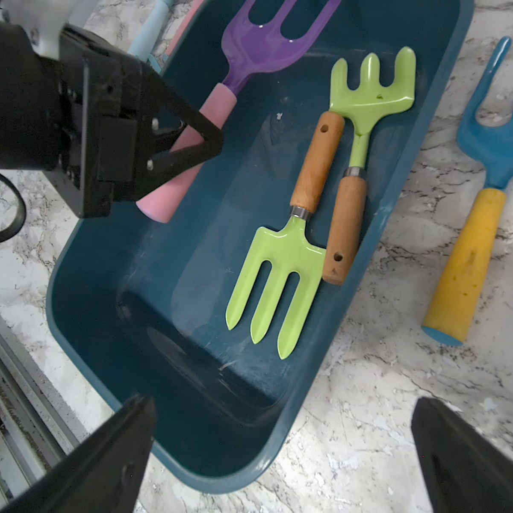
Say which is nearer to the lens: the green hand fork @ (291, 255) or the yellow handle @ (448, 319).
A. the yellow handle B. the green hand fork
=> A
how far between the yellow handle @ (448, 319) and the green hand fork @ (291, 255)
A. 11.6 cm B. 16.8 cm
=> A
